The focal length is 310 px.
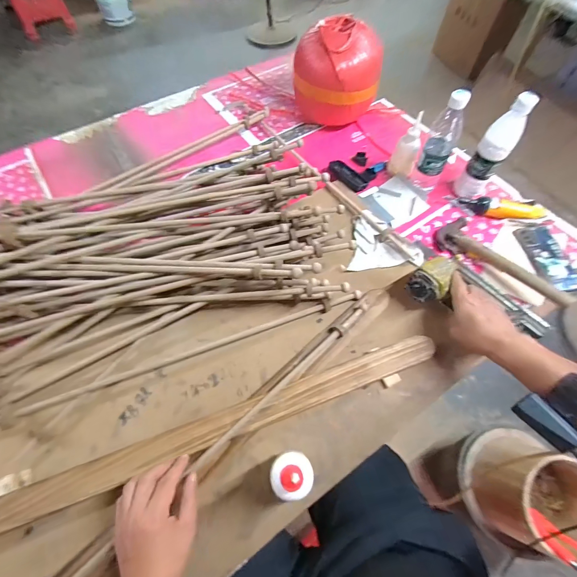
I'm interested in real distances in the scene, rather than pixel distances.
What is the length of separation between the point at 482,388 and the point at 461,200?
68.6 cm

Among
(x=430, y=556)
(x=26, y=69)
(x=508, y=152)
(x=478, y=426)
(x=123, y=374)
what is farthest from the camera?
(x=26, y=69)

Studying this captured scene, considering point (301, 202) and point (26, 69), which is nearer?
point (301, 202)

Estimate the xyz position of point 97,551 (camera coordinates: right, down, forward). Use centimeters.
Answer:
(-25.9, 35.7, 42.0)

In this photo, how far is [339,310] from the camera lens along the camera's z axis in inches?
23.41

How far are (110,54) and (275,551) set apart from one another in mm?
2733

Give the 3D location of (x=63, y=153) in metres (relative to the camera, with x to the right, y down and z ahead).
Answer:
(-0.584, -0.351, 0.802)

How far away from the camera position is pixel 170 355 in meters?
0.56

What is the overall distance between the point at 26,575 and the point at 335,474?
0.45m

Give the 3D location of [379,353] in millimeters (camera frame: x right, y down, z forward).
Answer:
(161, 114, 545)

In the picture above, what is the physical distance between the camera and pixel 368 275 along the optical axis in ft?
2.18

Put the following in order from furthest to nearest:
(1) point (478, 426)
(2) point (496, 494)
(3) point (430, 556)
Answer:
(1) point (478, 426) → (2) point (496, 494) → (3) point (430, 556)

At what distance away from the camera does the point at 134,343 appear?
1.862 ft

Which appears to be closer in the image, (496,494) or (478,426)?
(496,494)

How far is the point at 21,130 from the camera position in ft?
5.06

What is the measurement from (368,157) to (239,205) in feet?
1.20

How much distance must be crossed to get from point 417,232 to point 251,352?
453mm

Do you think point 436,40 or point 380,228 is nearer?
point 380,228

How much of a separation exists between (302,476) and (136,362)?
34.9cm

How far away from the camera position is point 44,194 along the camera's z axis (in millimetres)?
750

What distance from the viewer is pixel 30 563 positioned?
435 mm

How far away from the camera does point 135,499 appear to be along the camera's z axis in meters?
0.39

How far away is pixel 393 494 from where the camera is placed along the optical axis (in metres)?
0.49
